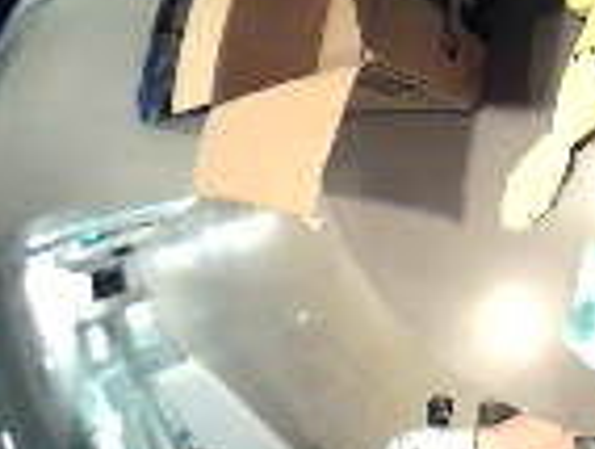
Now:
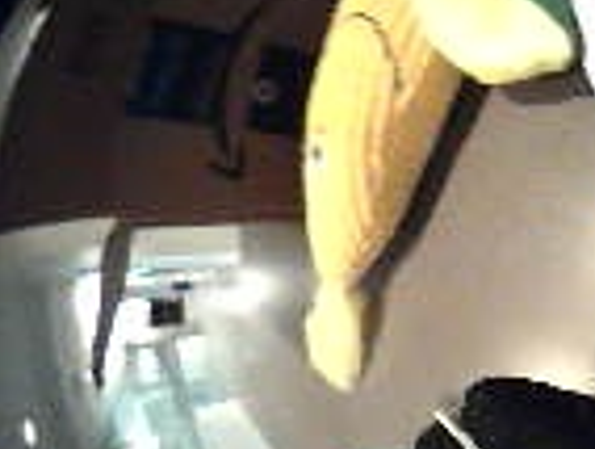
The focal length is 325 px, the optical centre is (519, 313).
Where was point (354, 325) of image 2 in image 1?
[561, 172]
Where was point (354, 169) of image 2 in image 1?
out of view
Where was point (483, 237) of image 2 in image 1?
out of view
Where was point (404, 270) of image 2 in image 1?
out of view
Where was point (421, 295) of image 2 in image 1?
out of view
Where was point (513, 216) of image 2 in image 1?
out of view
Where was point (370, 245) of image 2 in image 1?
out of view
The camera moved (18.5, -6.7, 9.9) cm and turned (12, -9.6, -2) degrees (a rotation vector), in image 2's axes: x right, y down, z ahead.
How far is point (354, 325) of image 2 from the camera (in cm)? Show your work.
Same point in image 1: (561, 172)
Lens distortion: too large to triangulate
Estimated depth ~ 17.7 cm
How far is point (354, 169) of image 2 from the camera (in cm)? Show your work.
Same point in image 1: out of view, so can't triangulate
Estimated depth ~ 11.6 cm
